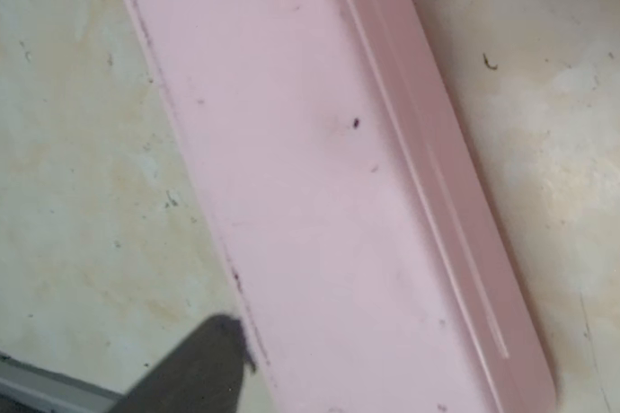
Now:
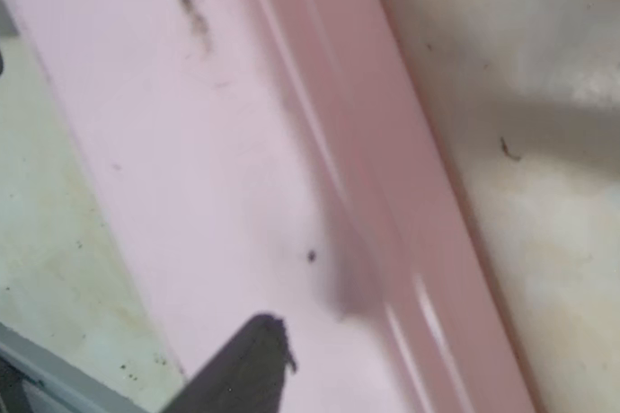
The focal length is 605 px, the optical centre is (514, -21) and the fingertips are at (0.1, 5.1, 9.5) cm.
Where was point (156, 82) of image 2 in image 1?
[245, 17]
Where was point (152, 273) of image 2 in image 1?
[222, 183]
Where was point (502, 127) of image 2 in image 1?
[484, 45]
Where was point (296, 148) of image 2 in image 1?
[349, 44]
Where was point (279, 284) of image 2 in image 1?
[328, 153]
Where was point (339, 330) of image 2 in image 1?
[372, 178]
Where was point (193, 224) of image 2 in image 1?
[263, 127]
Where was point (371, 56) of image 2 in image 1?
out of view
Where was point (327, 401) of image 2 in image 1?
[363, 241]
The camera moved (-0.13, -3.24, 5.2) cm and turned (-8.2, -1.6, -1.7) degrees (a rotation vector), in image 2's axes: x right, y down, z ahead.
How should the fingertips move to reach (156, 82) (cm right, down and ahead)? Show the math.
Same point in image 1: (245, 17)
Lens distortion: small
Corrected for the turn = (245, 17) rotated by (8.2, 1.6, 1.7) degrees = (265, -77)
Shift in y = -77 − 82 = -159 px
Pixels from centre = -77 − (-21) = -56 px
Depth = (focal length × move down − pixels from centre × move ahead) / shift = (605 × (-3.24) − (-56) × 5.2) / (-159) = (-1960.2 − (-291.2)) / (-159) = -1669 / (-159) = 10.5 cm
Right of the camera ≈ -6.2 cm
Down from the camera ≈ 1.6 cm
Offset = (right, down, depth) − fingertips = (-6.2, 1.6, 10.5) − (0.1, 5.1, 9.5) = (-6.3, -3.5, 1.0) cm
Would closing now pinch that exact spot? no
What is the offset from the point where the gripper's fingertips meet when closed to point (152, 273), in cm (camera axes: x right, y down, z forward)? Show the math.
Same point in image 1: (222, 183)
Lens distortion: small
Corrected for the turn = (222, 183) rotated by (8.2, 1.6, 1.7) degrees = (248, 81)
Shift in y = 81 − 273 = -192 px
Pixels from centre = 81 − (-21) = 102 px
Depth = (focal length × move down − pixels from centre × move ahead) / shift = (605 × (-3.24) − 102 × 5.2) / (-192) = (-1960.2 − 530.4) / (-192) = -2490.6 / (-192) = 13.0 cm
Right of the camera ≈ -7.8 cm
Down from the camera ≈ 5.9 cm
Offset = (right, down, depth) − fingertips = (-7.8, 5.9, 13.0) − (0.1, 5.1, 9.5) = (-7.9, 0.8, 3.5) cm
Would closing now pinch that exact spot? no
